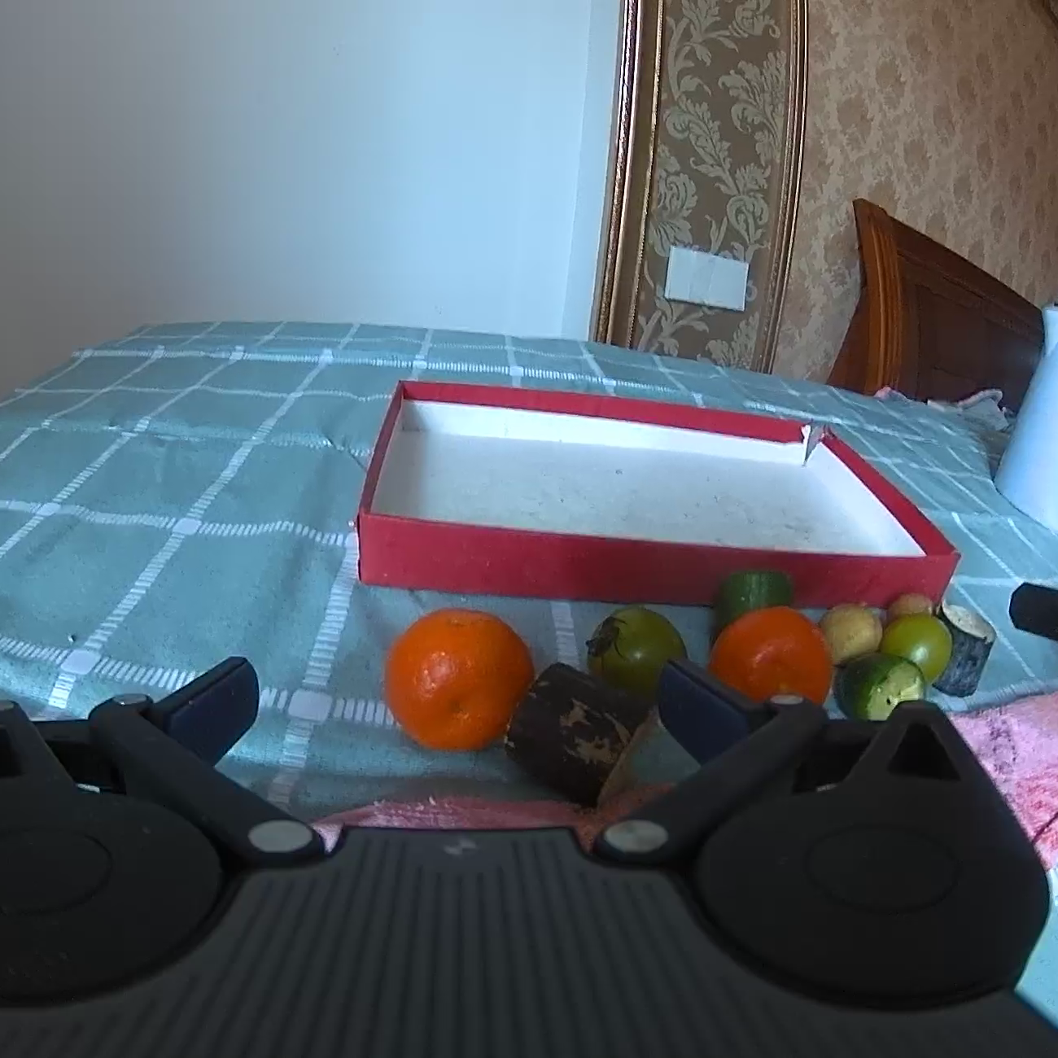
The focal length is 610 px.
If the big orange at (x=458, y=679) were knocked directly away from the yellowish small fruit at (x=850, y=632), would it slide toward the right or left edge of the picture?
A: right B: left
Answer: B
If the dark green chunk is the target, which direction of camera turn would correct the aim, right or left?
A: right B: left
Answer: A
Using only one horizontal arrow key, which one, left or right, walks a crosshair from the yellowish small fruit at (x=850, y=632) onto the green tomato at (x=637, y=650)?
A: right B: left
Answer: B
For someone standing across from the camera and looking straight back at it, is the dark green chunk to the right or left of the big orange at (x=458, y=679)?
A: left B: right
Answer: A
